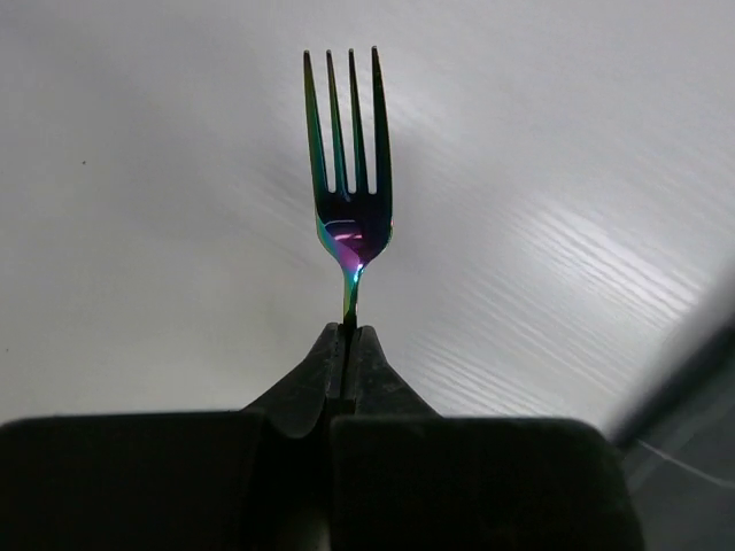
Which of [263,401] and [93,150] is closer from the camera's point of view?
[263,401]

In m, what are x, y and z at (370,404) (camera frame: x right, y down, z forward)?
(0.000, 0.022, 0.080)

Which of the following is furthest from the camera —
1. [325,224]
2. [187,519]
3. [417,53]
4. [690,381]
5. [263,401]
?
[690,381]

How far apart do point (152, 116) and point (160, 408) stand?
12.6 centimetres

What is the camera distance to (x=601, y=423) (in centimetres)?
19.6

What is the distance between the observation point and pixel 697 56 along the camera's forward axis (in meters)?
0.160

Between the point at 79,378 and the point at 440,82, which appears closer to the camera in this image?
the point at 440,82

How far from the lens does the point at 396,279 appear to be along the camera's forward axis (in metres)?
0.184

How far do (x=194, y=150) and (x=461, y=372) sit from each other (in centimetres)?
14.2

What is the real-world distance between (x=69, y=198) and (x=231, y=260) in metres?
0.070

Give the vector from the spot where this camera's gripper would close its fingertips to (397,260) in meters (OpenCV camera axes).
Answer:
(0.017, -0.025, 0.033)

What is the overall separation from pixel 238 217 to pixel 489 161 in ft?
0.332

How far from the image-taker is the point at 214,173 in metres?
0.177

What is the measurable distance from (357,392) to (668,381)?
16.8 centimetres

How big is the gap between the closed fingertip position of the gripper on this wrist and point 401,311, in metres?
0.043

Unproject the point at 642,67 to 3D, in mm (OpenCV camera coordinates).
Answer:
(99, -78, 161)

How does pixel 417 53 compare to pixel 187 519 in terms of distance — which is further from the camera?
pixel 417 53

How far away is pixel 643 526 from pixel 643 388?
6.7 centimetres

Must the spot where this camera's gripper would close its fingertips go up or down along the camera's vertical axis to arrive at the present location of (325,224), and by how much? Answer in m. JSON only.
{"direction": "up", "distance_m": 0.033}

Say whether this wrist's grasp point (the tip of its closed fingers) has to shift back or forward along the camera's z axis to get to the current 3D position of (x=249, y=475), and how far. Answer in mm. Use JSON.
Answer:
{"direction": "back", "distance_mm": 112}

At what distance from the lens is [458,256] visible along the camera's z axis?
7.12 inches

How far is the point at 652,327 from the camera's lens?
18.5 centimetres

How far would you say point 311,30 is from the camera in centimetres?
16.3

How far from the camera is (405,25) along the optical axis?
16.1 cm

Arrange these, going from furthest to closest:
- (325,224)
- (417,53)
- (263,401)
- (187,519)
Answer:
1. (417,53)
2. (325,224)
3. (263,401)
4. (187,519)

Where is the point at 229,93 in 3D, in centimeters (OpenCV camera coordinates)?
(-5.4, -7.1, 16.9)

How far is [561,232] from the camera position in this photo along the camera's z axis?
177 mm
